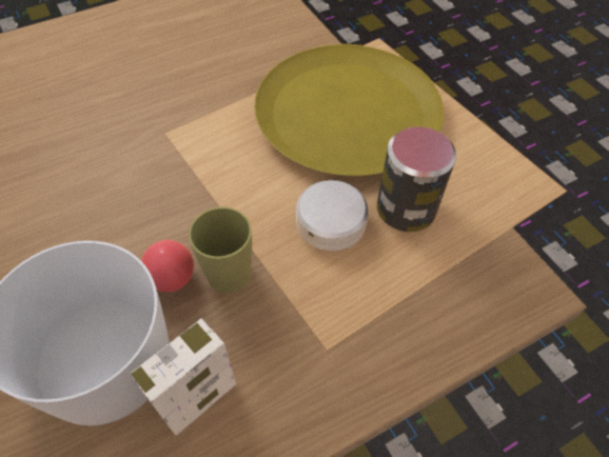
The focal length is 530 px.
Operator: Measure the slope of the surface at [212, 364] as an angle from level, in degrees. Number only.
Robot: 90
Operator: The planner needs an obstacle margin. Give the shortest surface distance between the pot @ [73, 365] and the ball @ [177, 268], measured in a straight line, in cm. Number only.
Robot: 1.2
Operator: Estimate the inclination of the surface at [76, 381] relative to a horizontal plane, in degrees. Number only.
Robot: 0
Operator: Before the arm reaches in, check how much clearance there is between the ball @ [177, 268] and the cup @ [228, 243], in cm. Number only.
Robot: 0.8
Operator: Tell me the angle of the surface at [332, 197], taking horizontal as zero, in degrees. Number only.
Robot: 0
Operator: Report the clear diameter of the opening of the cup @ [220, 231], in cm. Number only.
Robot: 5.9
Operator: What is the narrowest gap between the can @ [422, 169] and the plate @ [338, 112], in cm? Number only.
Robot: 1.1
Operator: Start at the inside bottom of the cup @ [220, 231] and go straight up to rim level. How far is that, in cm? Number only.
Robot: 7.8
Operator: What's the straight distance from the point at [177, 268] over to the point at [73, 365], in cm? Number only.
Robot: 14.3
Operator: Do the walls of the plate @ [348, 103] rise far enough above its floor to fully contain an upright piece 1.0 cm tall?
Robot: Yes.
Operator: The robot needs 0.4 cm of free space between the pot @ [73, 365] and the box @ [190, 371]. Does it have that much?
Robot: Yes.
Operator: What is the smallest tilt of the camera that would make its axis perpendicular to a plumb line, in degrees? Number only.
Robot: 55
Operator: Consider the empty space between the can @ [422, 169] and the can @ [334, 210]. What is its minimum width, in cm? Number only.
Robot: 1.7
